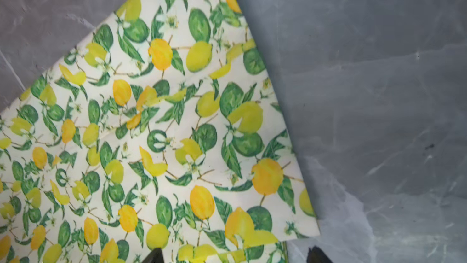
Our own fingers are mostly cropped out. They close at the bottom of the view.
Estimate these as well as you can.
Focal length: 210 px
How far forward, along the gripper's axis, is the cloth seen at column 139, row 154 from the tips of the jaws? About 0.095m
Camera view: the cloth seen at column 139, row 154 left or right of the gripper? Left
